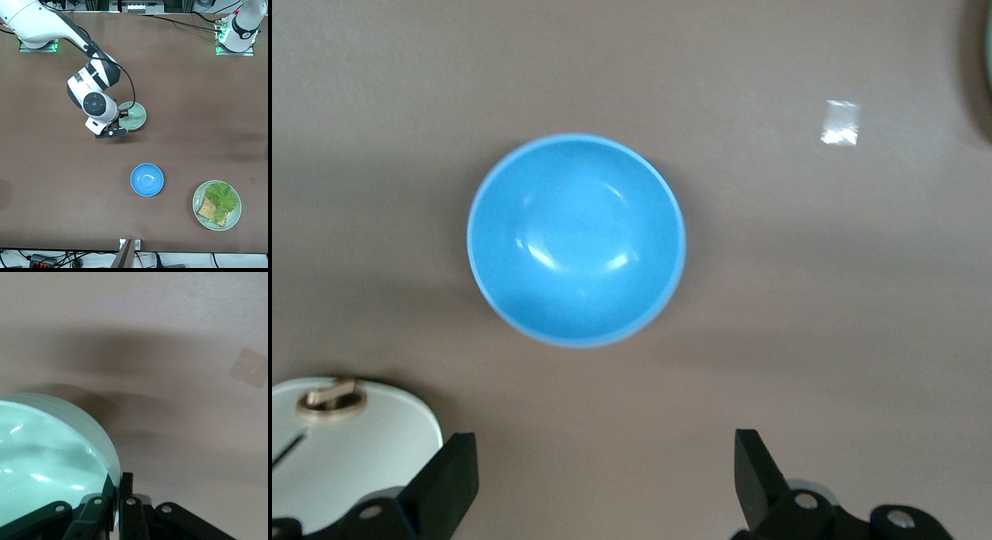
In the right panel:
The estimated width of the smooth sky-blue bowl near (577,238) is 14 cm.
Looking through the camera, the smooth sky-blue bowl near (577,238) is about 31 cm away.
